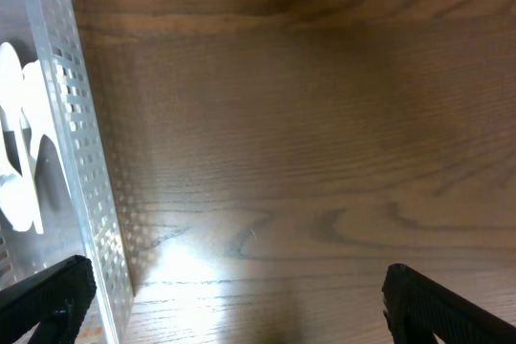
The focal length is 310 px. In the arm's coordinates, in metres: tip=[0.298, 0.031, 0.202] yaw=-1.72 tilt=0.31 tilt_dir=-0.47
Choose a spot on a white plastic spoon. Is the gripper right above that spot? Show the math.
White plastic spoon: at (10, 186)
Spot straight below the gripper: (215, 177)
Gap right in the image ≈ -0.185 m
Gap up in the image ≈ -0.006 m
Image right, in the arm's axes = (cos(yaw), sin(yaw)) = (cos(-1.72), sin(-1.72)) = (-0.149, -0.989)
Image up, in the arm's axes = (-sin(yaw), cos(yaw)) = (0.989, -0.149)
Move = gap right * image right + gap up * image up = -0.185 * (-0.149, -0.989) + (-0.006) * (0.989, -0.149) = (0.022, 0.184) m
Goal = tip + move = (0.298, 0.031) + (0.022, 0.184) = (0.320, 0.215) m
Length of the move = sqrt(0.022^2 + 0.184^2) = 0.185 m
Lined up (within 0.02 m)? 0.185 >= 0.02, so no
